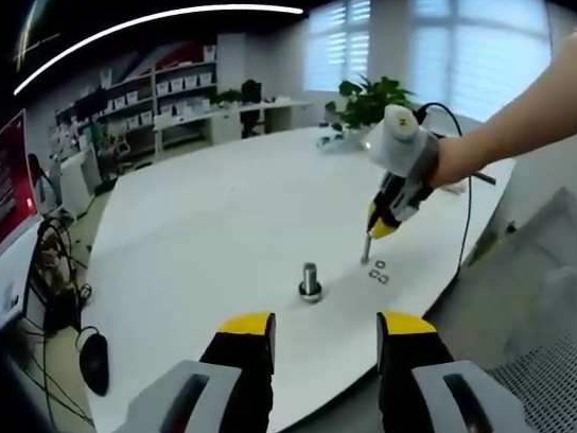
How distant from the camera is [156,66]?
3.584m

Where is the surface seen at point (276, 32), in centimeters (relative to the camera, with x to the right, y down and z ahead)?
(-50.3, -441.5, 409.6)

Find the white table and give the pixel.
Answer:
[213,231]

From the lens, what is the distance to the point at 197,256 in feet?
1.428

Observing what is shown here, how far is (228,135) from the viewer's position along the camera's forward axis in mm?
2919

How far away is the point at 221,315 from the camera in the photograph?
0.318 metres

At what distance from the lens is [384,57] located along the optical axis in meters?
2.245

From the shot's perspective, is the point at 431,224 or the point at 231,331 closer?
the point at 231,331

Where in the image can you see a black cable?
(466, 221)

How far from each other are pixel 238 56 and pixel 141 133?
9.212 ft

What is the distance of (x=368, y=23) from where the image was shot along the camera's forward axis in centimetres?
219.3

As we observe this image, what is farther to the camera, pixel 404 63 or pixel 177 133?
pixel 177 133

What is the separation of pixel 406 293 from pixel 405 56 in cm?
294.4

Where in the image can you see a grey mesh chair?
(563, 306)

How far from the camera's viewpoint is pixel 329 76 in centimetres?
325.3

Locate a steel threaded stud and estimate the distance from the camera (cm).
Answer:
(310,277), 31.0 cm

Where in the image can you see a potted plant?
[367, 99]

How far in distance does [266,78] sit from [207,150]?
4.770 meters

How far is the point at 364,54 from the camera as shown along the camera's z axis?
8.227 ft

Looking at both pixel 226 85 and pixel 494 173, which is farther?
pixel 226 85

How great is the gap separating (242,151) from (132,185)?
0.551 meters

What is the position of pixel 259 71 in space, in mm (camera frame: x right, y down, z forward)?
(-838, -3482, 4628)
